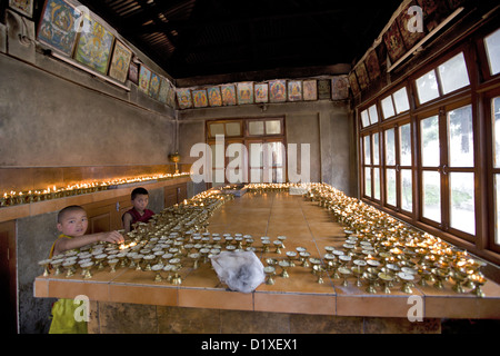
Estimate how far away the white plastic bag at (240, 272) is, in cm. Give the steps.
Edge pixels: (212, 268), (264, 268)
Actual span ≈ 33.6 cm
Span in the image = 264 - 212 = 52 px
Focal length ≈ 220 px
Depth = focal length × actual span / span in the image = 220 × 33.6 / 52 = 142.2 cm
